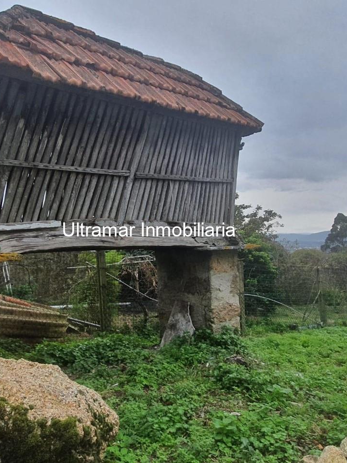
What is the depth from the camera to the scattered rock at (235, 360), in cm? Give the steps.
Opposite edges: (224, 359), (248, 364)
True size parallel to the image plane ≈ 37.1 cm
Apparent size = √((248 - 224)² + (364 - 359)²) = 25 px
Focal length ≈ 390 px
Depth = focal length × true size / apparent size = 390 × 37.1 / 25 = 578.8 cm
